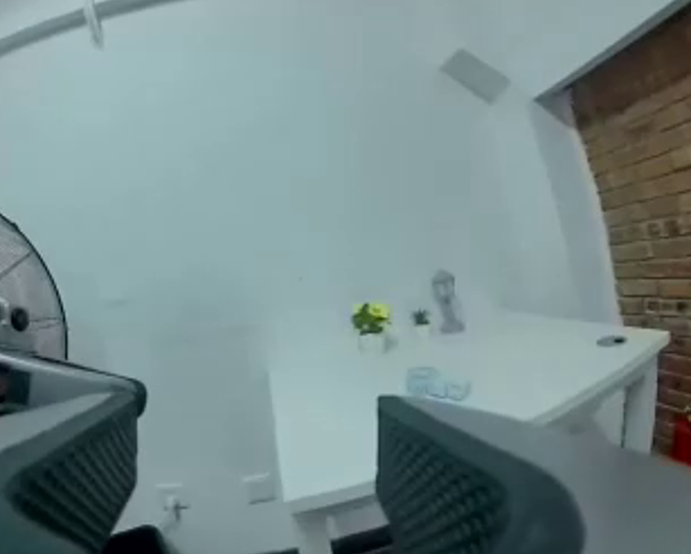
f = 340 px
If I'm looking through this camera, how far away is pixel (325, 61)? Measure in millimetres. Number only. 1011
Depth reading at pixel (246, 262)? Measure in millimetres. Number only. 970
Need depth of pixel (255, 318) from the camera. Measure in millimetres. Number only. 984
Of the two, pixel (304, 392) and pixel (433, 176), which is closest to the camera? pixel (304, 392)
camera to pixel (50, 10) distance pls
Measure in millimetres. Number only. 681
